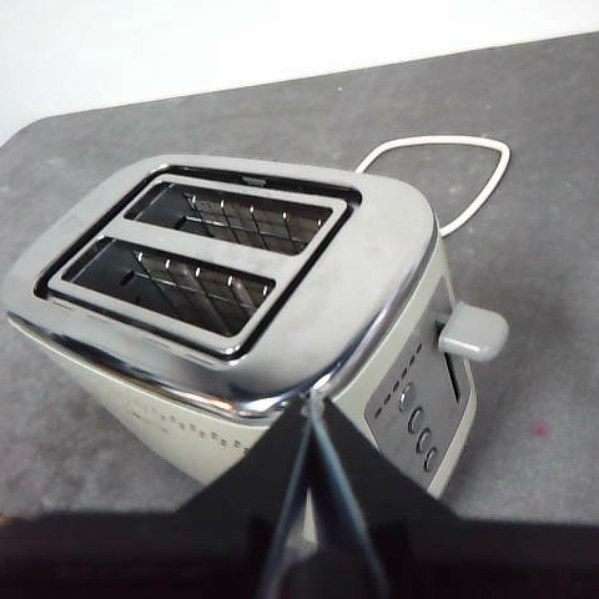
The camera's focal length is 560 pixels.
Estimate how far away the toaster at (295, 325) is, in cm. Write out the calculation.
Real span ≈ 27.3 cm
Edges: (4, 303), (503, 342)
Apparent span = √((503 − 4)² + (342 − 303)²) = 501 px
Distance = focal length × real span ÷ apparent span = 560 × 27.3 ÷ 501 = 30.5 cm
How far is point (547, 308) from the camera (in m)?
0.426
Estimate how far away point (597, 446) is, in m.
0.348
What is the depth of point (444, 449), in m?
0.323
